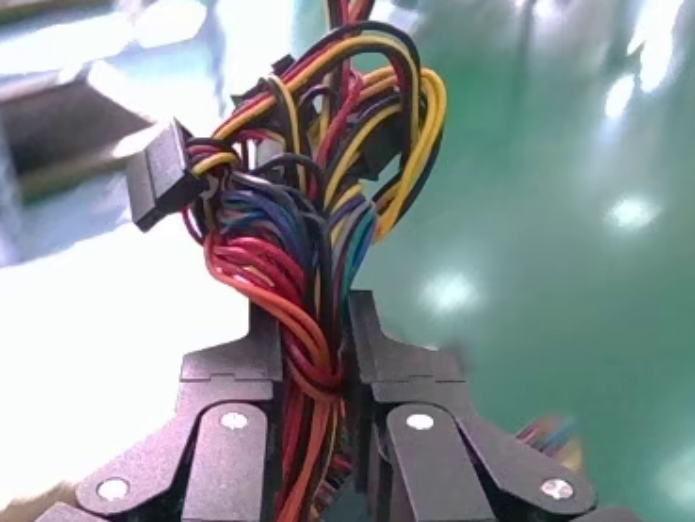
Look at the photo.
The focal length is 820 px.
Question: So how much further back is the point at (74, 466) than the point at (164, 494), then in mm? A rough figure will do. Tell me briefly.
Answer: Depth-wise, the point at (74, 466) exceeds the point at (164, 494) by 580 mm.

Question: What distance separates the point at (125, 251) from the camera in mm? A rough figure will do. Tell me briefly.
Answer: In camera coordinates, the point at (125, 251) has a depth of 947 mm.

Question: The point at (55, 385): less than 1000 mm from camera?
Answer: yes

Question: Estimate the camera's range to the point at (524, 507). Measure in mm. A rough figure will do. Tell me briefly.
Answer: Measured from the camera, the point at (524, 507) is 100 mm away.

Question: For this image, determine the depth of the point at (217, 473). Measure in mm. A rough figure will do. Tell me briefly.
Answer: The point at (217, 473) sits 100 mm from the camera.

